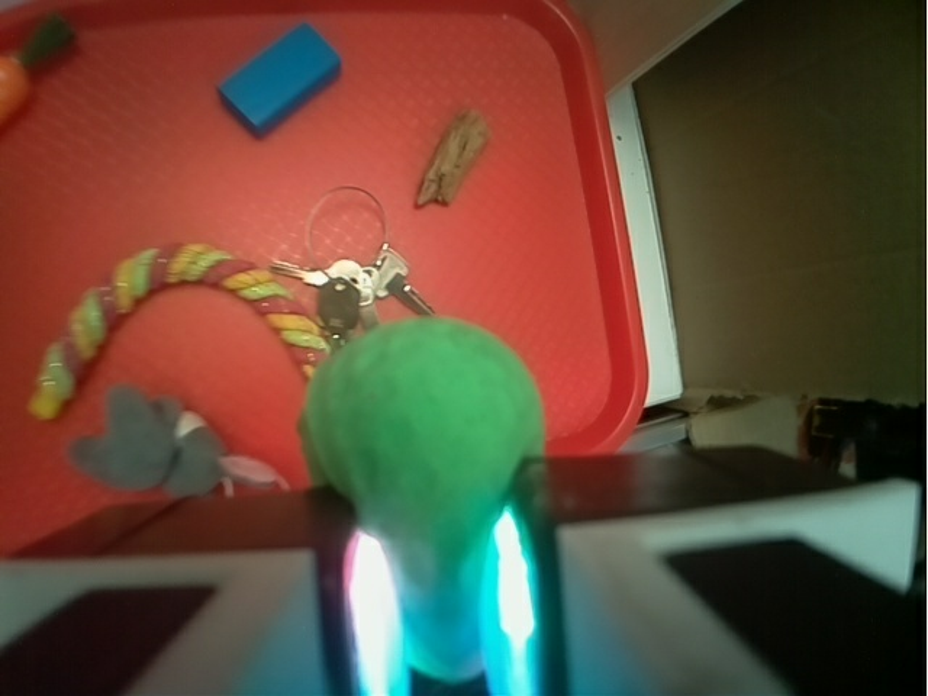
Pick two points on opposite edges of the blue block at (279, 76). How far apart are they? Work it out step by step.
True size ~ 3.2 cm
Opposite edges: (261, 53), (300, 103)
Size in the image = sqrt((300 - 261)**2 + (103 - 53)**2) = 63 px
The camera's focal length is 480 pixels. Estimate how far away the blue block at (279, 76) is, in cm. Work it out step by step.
Depth = focal length * true size / size in the image = 480 * 3.2 / 63 = 24.4 cm
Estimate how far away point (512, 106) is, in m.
0.284
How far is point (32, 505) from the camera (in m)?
0.220
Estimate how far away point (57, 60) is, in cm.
21.8
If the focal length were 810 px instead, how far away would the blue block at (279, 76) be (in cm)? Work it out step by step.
Depth = focal length * true size / size in the image = 810 * 3.2 / 63 = 41.1 cm
